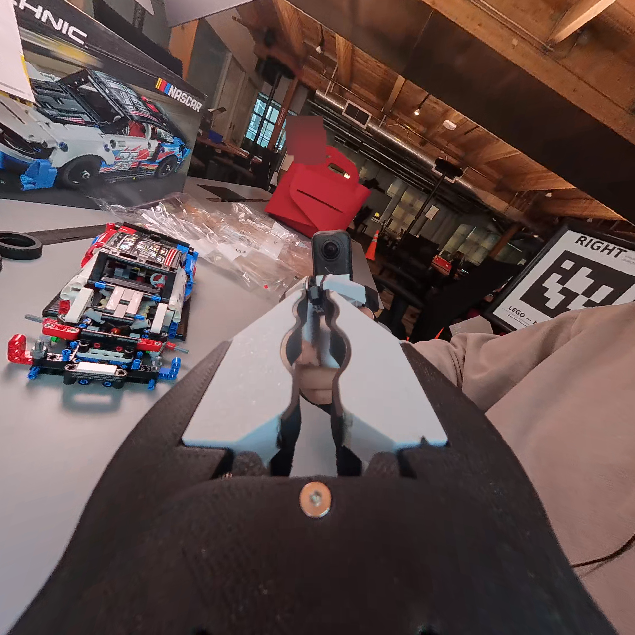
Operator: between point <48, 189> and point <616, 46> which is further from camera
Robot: Point <616, 46> sits farther back.
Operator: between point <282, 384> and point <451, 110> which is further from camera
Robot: Point <451, 110> sits farther back.
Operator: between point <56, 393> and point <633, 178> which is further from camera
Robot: Point <633, 178> sits farther back.
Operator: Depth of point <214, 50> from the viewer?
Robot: Maybe 15.0 ft.
